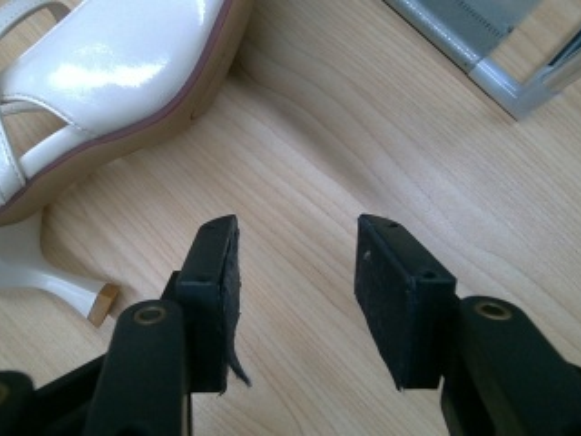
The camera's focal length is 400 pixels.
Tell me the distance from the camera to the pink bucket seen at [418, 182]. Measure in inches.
The camera can't see the pink bucket from here.

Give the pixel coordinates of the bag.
I don't see any bag in this image.

